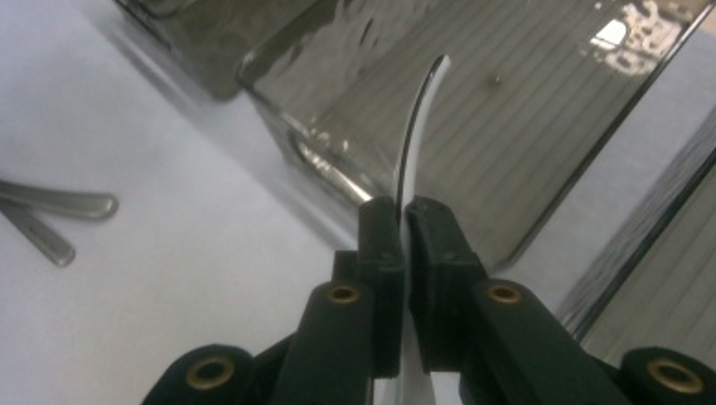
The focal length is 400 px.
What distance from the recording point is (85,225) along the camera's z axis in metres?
0.26

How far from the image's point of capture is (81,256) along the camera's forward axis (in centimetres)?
24.9

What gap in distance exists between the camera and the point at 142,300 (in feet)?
0.76

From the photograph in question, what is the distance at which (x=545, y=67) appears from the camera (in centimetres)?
26.2

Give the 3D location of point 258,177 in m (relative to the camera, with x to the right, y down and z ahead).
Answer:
(-0.063, -0.016, 0.257)

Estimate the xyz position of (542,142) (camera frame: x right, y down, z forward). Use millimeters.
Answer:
(112, -36, 241)

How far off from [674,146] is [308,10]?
22.6cm

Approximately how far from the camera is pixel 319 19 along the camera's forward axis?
0.22 metres

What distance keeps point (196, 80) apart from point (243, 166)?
7.3 cm

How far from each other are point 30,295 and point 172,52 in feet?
0.56

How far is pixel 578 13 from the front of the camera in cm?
27.8

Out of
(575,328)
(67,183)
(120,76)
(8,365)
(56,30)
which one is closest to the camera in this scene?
(575,328)

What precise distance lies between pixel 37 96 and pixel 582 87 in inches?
15.46

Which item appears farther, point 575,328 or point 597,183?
point 597,183

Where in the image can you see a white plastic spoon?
[418, 118]

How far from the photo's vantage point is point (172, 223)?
251 millimetres

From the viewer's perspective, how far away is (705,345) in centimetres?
18.7

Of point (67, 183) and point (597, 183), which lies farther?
point (67, 183)
